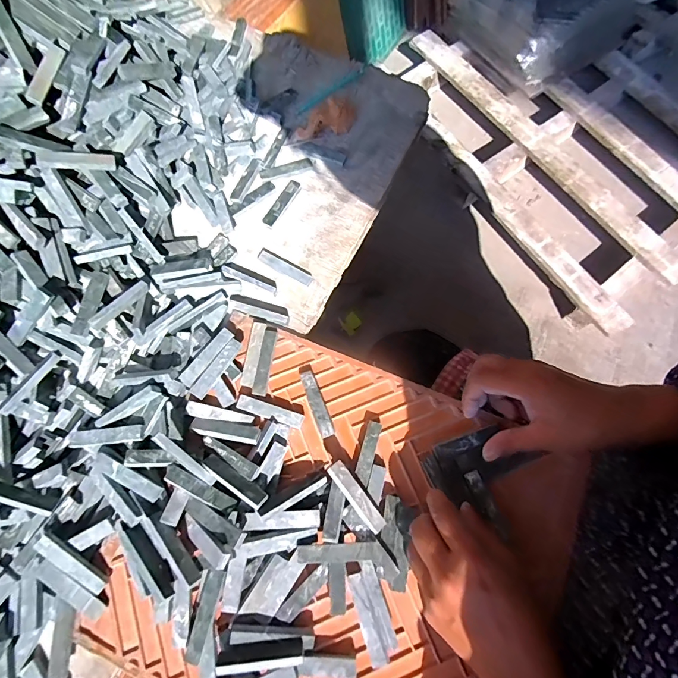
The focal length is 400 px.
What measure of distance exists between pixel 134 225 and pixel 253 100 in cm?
19.8

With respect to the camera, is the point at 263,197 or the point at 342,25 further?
the point at 342,25

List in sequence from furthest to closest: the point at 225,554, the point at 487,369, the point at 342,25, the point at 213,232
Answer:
1. the point at 342,25
2. the point at 213,232
3. the point at 487,369
4. the point at 225,554

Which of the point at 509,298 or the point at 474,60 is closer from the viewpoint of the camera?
the point at 509,298

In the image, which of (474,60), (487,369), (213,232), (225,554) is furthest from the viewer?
(474,60)

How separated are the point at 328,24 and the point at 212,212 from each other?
2.286 feet

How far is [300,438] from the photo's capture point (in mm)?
370

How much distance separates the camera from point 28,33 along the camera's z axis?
352 mm

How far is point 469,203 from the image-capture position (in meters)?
0.94

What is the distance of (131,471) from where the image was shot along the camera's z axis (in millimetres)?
336

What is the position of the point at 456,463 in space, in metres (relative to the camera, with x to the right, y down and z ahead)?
(0.105, 0.111, 0.355)

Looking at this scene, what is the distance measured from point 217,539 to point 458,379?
0.907 ft

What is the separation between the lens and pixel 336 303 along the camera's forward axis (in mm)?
889

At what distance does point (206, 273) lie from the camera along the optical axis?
1.328 ft

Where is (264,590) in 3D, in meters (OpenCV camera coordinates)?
(-0.060, 0.202, 0.319)

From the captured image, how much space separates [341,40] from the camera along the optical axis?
0.90 meters

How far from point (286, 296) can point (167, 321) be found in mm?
118

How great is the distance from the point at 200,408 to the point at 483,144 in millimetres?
1032

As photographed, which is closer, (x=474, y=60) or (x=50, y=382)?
(x=50, y=382)

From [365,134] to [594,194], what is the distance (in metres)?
0.69

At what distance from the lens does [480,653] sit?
0.852ft

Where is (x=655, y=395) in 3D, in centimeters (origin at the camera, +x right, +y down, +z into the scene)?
(23.6, 4.2, 29.6)

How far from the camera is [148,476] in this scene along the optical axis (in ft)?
1.11
